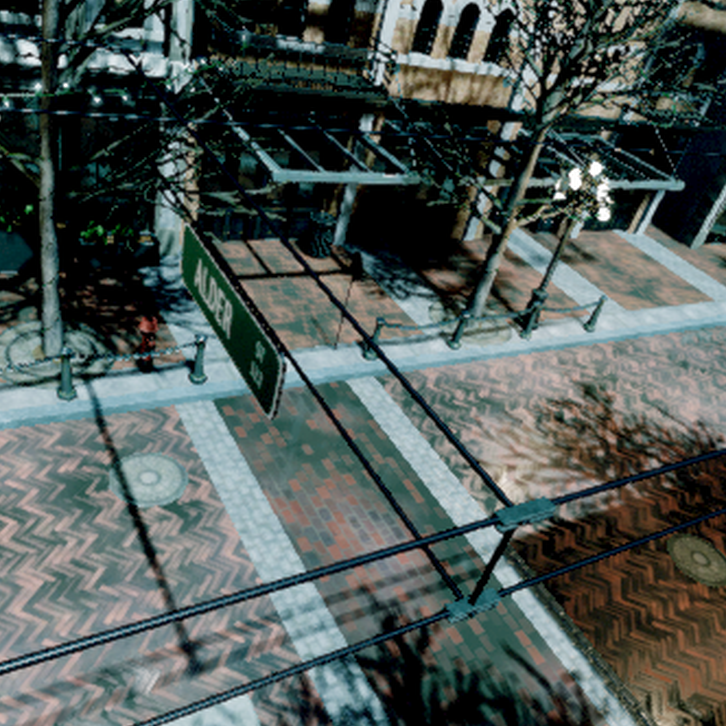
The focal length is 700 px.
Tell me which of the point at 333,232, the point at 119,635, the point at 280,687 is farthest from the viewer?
the point at 333,232

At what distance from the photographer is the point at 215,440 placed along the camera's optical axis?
10560 mm

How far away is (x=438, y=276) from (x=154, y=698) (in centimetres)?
1177

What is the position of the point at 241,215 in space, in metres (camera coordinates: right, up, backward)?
(-2.66, 3.16, -15.49)

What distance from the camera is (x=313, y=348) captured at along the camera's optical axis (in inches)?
511

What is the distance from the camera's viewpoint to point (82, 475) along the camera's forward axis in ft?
30.9

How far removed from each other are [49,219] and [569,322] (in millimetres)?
11290

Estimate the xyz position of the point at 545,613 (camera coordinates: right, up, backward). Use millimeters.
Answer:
(2472, -3428, -9311)

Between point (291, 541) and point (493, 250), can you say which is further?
point (493, 250)

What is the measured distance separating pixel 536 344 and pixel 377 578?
7.66 metres

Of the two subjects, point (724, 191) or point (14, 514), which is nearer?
point (14, 514)

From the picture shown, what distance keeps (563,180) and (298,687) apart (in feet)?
35.3

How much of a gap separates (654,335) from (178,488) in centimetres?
1253

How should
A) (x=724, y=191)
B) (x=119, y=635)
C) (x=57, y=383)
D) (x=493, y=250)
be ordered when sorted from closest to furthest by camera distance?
(x=119, y=635) → (x=57, y=383) → (x=493, y=250) → (x=724, y=191)

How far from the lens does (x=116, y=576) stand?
8256 mm

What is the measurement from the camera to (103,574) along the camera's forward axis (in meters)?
8.23

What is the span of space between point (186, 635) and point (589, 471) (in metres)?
7.46

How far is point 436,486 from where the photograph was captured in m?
10.9

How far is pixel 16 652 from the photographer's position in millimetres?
7215

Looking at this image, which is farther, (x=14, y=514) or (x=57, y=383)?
(x=57, y=383)

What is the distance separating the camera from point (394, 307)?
49.3 ft

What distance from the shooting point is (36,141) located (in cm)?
1230

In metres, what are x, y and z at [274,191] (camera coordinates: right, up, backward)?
(-1.96, 3.71, -15.66)
